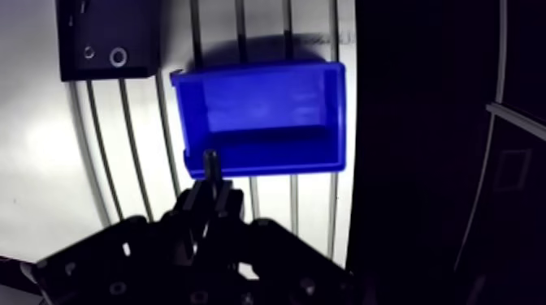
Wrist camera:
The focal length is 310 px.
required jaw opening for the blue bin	10.2cm
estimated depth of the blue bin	34.7cm
